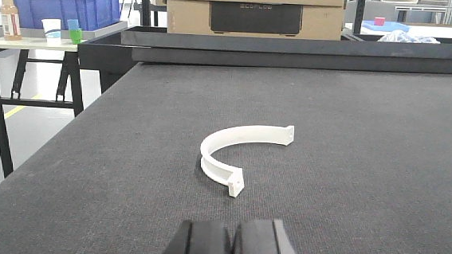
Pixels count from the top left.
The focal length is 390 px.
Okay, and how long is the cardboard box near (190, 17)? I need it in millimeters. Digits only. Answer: 468
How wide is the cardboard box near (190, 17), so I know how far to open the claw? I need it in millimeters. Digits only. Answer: 83
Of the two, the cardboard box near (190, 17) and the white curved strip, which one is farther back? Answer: cardboard box
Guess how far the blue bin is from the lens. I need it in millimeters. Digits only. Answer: 1687
